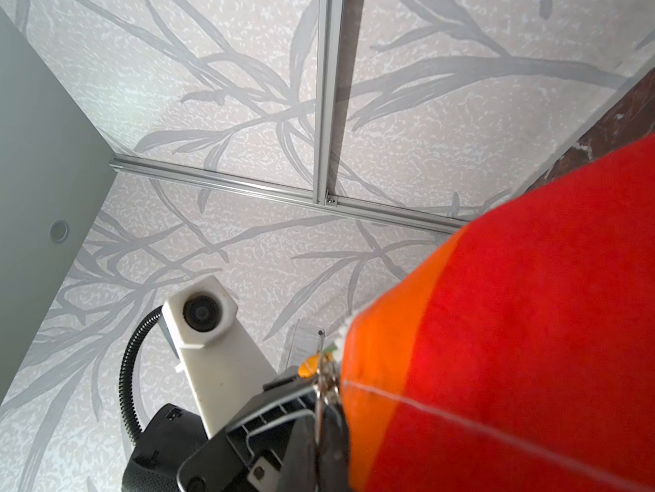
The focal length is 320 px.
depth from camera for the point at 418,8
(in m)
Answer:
Somewhere near 0.422 m.
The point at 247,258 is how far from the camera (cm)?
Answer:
Somewhere near 77.0 cm.
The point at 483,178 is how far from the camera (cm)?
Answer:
66.6 cm or so.
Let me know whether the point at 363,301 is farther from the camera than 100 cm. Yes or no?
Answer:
no
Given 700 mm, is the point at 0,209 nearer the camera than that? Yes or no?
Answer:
no
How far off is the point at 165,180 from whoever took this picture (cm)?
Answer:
Its depth is about 83.6 cm.
